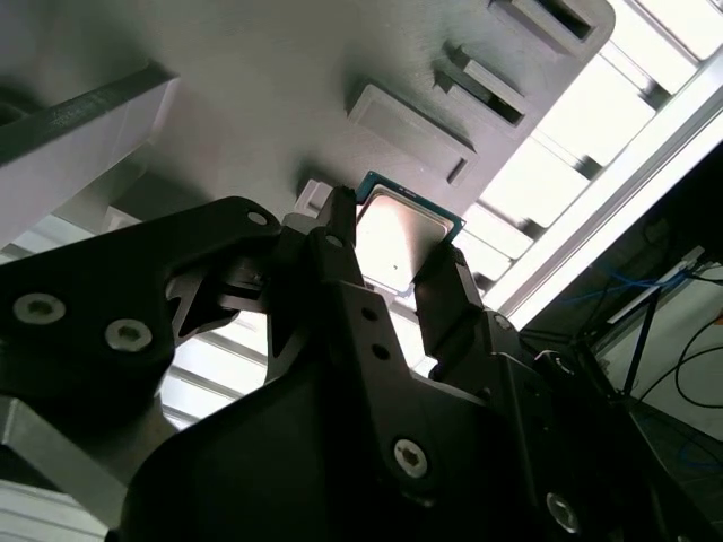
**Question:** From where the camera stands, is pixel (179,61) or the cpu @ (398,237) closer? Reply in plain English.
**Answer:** Between pixel (179,61) and the cpu @ (398,237), the one closer to the camera is the cpu @ (398,237).

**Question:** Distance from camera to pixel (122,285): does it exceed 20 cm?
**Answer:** No

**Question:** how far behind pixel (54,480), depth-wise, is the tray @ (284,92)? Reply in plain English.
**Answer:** Relative to the camera, the tray @ (284,92) is deeper than pixel (54,480) by 12.9 cm.

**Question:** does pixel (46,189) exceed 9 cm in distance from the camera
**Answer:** Yes

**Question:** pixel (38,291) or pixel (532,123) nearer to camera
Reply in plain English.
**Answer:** Comparing how far pixel (38,291) and pixel (532,123) are from the camera, the nearer is pixel (38,291).

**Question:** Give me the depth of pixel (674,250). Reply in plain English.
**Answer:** Relative to the camera, pixel (674,250) sits at a depth of 111.2 cm.

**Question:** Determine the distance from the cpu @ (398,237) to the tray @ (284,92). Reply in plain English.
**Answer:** The vector from the cpu @ (398,237) to the tray @ (284,92) has a length of 8.8 cm.

